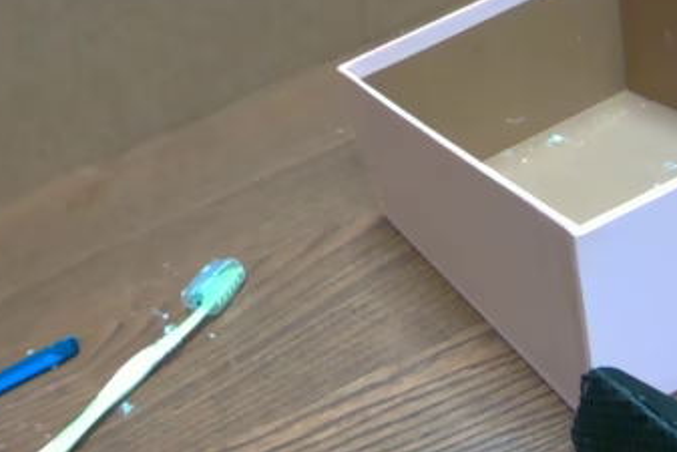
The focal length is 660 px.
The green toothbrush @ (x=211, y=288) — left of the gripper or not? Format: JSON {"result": true}
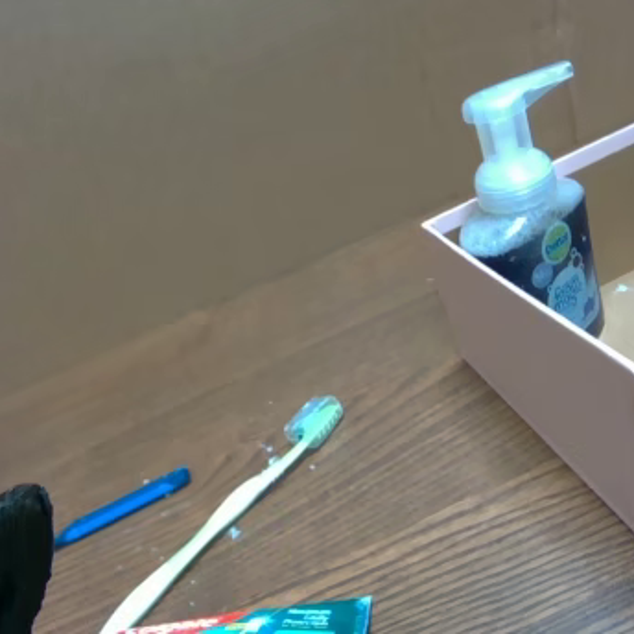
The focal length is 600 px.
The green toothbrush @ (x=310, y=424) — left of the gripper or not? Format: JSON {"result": true}
